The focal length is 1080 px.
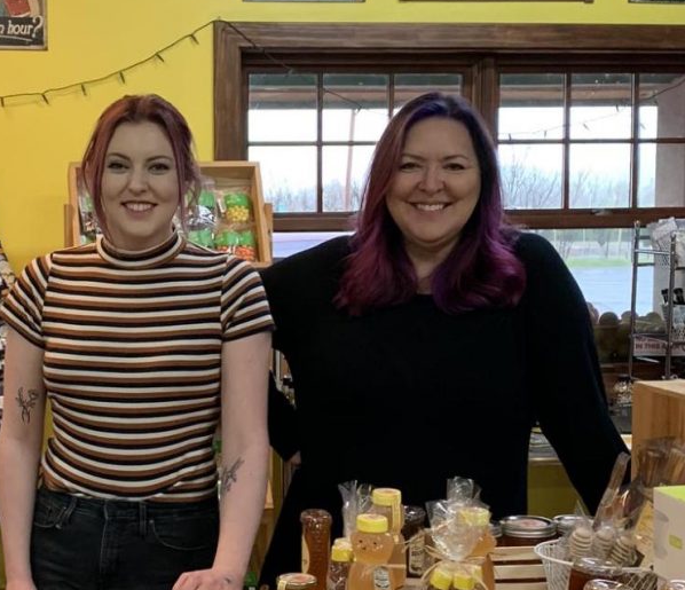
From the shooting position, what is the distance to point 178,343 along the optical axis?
1.63 metres

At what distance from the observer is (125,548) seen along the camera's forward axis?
1635 millimetres

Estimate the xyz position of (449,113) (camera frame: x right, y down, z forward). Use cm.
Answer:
(17, -30, 177)

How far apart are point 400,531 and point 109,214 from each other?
644 millimetres

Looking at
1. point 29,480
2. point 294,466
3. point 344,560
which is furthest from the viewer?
point 294,466

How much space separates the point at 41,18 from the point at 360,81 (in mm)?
1044

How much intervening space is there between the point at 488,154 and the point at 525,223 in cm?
190

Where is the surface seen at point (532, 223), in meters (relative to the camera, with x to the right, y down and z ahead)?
(0.65, -0.24, 3.70)

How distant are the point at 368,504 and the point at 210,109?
206 centimetres

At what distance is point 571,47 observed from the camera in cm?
351

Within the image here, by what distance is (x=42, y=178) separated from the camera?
10.8ft

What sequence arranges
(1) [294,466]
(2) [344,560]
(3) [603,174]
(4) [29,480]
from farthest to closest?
(3) [603,174] → (1) [294,466] → (4) [29,480] → (2) [344,560]

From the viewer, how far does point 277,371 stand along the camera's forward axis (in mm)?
3388

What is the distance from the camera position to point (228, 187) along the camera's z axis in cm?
331

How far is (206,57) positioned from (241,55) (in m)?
0.11

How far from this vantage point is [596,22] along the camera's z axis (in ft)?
11.5

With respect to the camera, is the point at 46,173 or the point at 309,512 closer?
the point at 309,512

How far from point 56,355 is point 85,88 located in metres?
1.83

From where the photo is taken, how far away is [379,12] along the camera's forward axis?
11.2 feet

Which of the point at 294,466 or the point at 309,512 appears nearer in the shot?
the point at 309,512

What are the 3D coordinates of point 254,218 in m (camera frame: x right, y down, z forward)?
(-0.27, -0.23, 3.27)

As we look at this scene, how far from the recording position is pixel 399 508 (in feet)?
4.76

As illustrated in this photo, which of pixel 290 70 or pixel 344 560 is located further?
pixel 290 70
